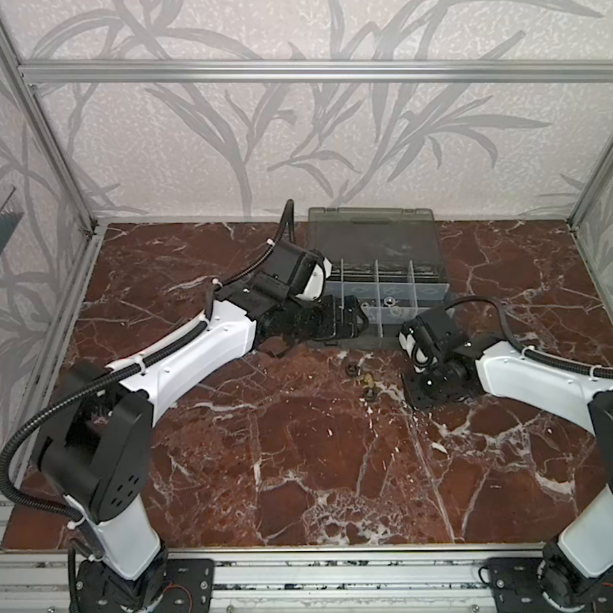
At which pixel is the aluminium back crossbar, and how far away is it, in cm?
(608, 72), 96.9 cm
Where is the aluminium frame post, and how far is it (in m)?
(609, 158), 1.114 m
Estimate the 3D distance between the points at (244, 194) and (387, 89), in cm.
41.4
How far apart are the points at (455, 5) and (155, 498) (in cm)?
98.2
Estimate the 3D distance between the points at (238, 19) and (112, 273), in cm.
60.0
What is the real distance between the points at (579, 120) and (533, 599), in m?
0.893
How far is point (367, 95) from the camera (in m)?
1.041
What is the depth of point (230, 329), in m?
0.590
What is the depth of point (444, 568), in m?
0.787
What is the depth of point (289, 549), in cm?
79.3
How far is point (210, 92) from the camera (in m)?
1.024
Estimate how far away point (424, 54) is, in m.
0.973
